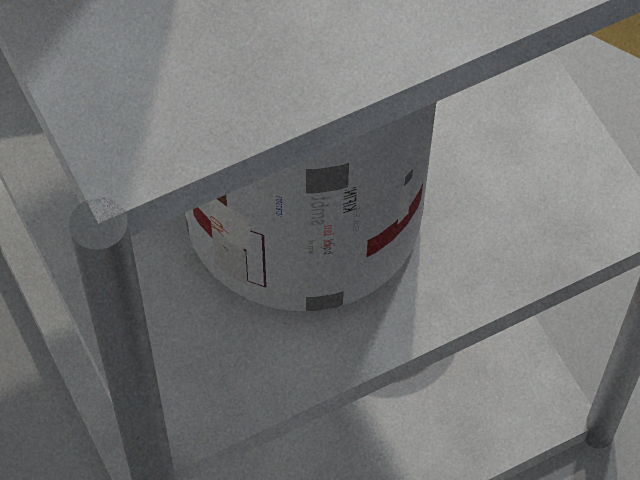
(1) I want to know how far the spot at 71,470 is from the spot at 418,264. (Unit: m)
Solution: 0.244 m.
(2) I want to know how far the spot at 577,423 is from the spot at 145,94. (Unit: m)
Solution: 0.404 m.
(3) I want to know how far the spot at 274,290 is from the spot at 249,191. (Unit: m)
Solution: 0.065 m.
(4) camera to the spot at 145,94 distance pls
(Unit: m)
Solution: 0.450 m.
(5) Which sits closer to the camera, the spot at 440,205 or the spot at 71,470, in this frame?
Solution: The spot at 440,205.
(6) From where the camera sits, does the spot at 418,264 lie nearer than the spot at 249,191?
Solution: No.
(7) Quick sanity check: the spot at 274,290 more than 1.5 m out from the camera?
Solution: No.
